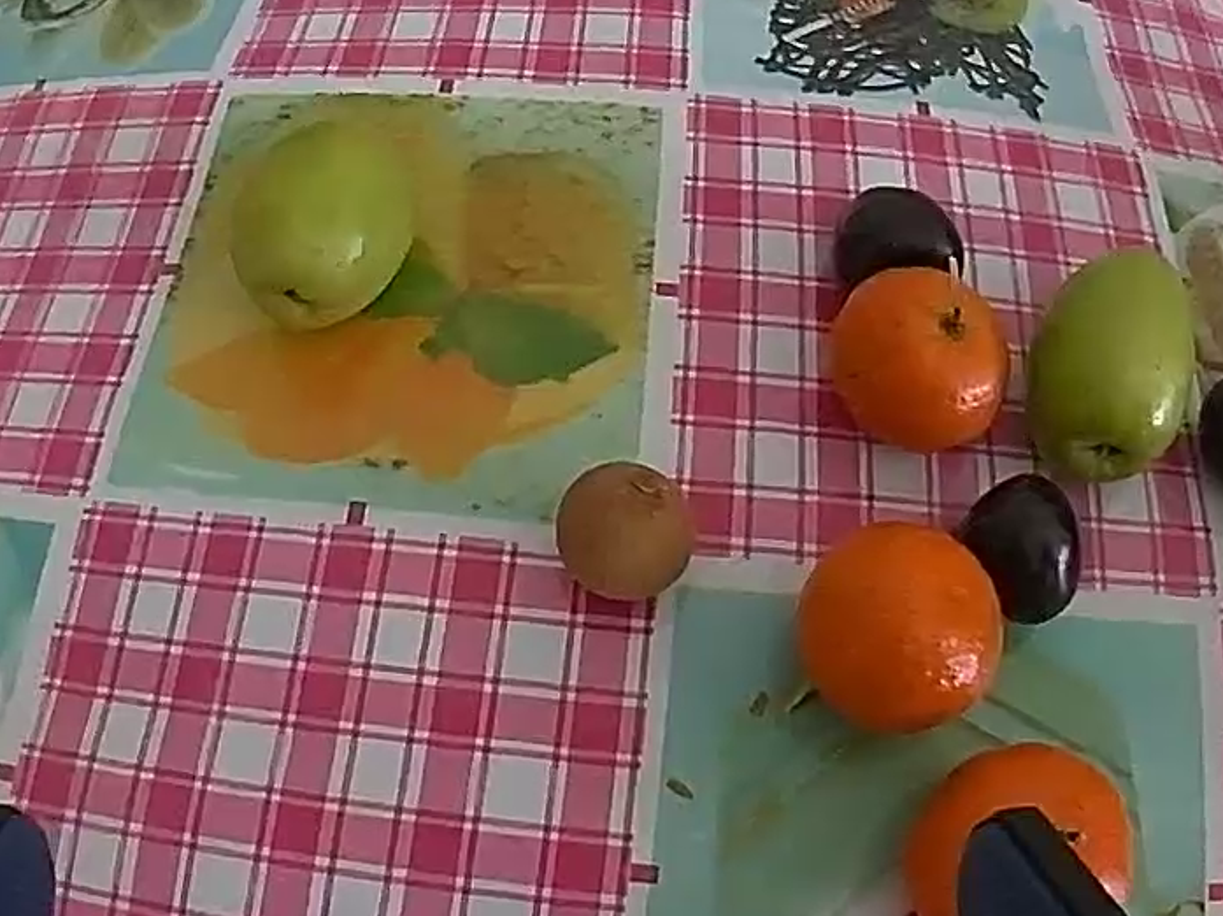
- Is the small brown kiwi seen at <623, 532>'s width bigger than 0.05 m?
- No.
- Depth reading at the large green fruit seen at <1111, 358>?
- 0.181 m.
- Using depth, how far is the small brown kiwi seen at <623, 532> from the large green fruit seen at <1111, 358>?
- 0.101 m.
